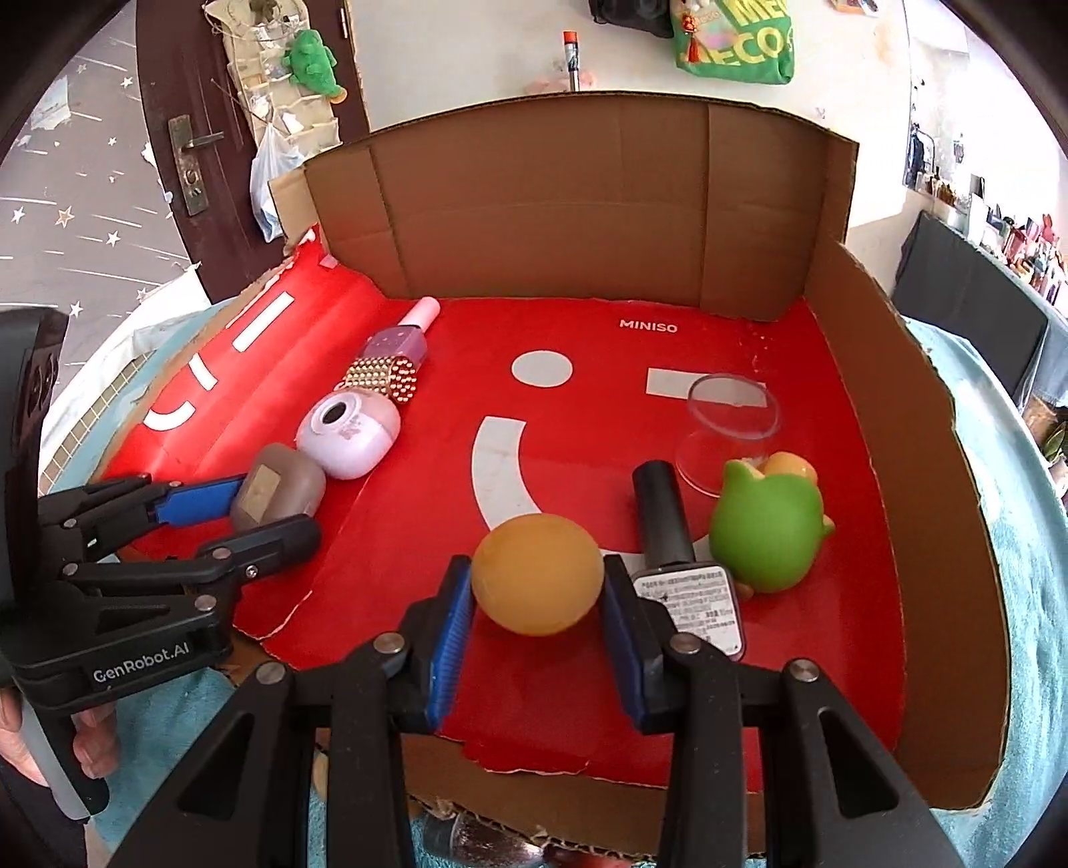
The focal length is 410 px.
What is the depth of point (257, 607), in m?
0.131
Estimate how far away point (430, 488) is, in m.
0.169
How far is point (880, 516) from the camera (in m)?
0.108
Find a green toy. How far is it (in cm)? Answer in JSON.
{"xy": [769, 529], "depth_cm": 11.0}
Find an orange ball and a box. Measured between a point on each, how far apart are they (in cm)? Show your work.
Orange ball: at (535, 567), depth: about 10.7 cm
Box: at (647, 197), depth: about 19.1 cm
Offset across the image: about 19.0 cm
Depth offset = 19.1 - 10.7 = 8.4 cm
Total distance = sqrt(offset across the image^2 + depth offset^2) = sqrt(19.0^2 + 8.4^2) = 20.8 cm
